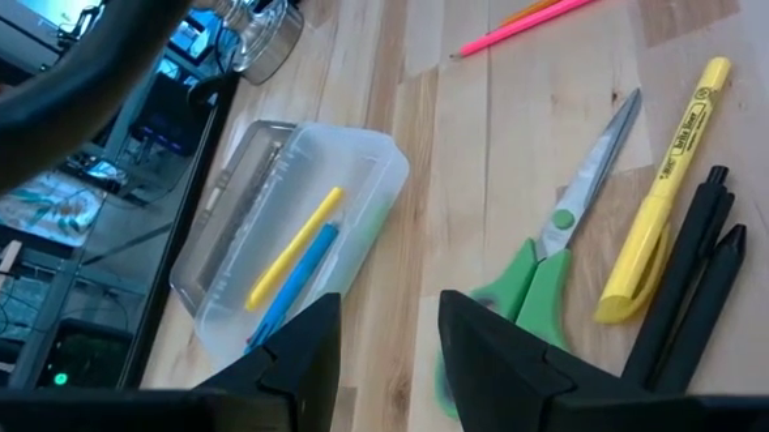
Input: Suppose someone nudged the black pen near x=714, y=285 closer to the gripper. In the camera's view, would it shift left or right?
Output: Left
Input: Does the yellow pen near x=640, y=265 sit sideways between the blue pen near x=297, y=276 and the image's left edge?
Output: No
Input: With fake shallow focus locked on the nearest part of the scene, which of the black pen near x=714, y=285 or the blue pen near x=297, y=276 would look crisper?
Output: The black pen
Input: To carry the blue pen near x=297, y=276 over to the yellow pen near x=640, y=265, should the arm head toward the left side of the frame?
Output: No
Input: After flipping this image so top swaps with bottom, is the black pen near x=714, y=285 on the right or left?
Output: Right
